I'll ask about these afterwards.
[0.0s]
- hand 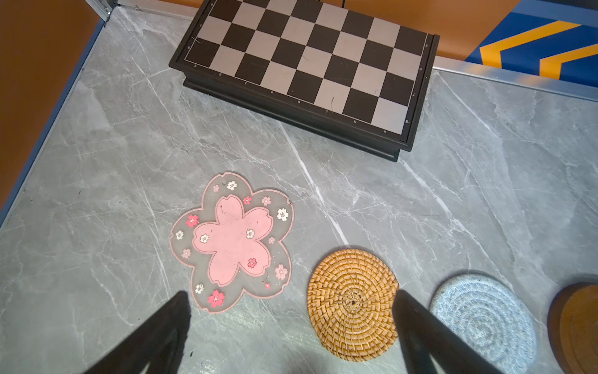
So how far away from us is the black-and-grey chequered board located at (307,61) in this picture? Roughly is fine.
27 cm, roughly.

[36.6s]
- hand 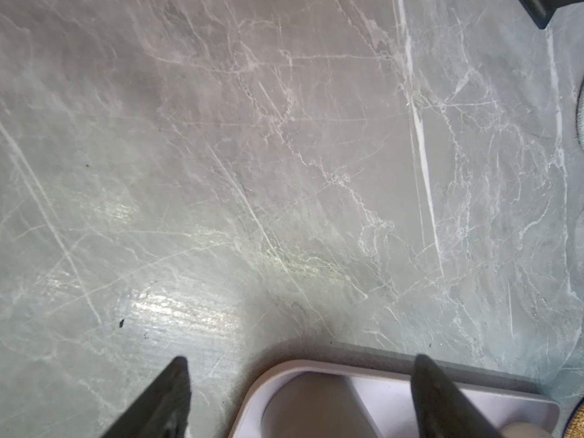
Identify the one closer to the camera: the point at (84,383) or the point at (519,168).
The point at (84,383), by the look of it.

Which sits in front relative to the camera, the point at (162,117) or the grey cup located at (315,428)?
The point at (162,117) is closer to the camera.

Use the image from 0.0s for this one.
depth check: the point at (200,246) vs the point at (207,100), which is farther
The point at (207,100) lies farther out.

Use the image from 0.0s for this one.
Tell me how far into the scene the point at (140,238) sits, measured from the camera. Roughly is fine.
26 cm from the camera.

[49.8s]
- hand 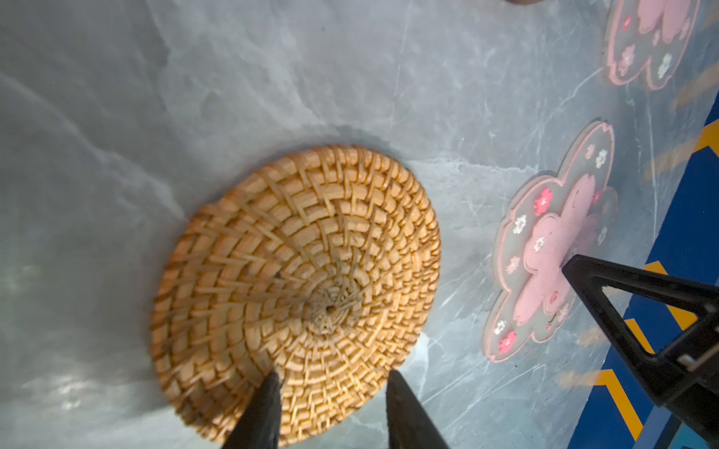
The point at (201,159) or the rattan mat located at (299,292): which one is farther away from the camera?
The rattan mat located at (299,292) is deeper.

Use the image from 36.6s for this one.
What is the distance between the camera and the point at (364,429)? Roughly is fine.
20 cm, roughly.

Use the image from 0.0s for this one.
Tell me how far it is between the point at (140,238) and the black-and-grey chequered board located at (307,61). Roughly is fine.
Close to 30 cm.

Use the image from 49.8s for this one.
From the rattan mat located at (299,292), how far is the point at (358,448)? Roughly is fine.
About 11 cm.

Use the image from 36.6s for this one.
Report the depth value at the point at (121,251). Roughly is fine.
The depth is 17 cm.

